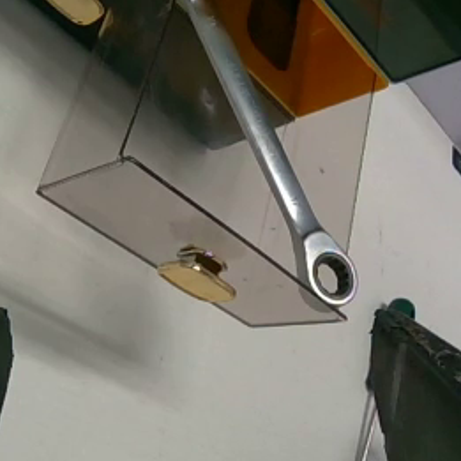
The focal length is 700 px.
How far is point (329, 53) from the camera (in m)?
0.46
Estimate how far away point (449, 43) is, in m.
0.39
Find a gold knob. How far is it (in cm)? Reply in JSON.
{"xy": [193, 274], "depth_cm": 32.1}
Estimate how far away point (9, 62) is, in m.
0.41
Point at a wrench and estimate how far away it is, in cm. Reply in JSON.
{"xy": [318, 253], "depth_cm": 36.1}
